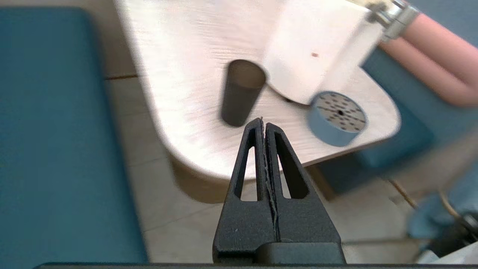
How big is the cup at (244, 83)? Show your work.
Real size ~ 12.9 cm
Edges: (237, 126), (248, 61)
Size in the image = sqrt((248 - 237)**2 + (126 - 61)**2) = 66 px
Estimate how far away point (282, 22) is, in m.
0.521
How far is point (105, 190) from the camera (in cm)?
65.2
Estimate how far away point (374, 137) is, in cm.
59.4
